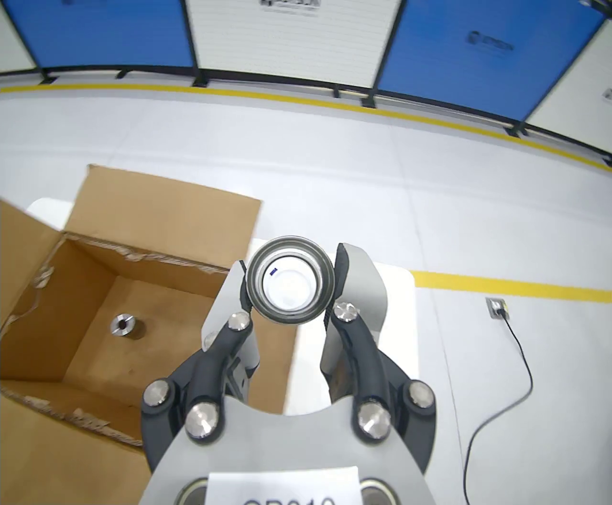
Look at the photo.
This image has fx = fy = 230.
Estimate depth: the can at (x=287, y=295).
About 0.101 meters.
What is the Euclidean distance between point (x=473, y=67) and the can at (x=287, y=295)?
About 2.631 meters.
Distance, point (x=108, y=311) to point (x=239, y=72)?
About 2.269 meters.
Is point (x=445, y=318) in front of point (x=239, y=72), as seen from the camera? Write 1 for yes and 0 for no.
1
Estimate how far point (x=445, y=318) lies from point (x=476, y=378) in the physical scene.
About 0.283 meters.
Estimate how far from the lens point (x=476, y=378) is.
About 1.011 meters.
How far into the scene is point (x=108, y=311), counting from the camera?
About 0.432 meters.
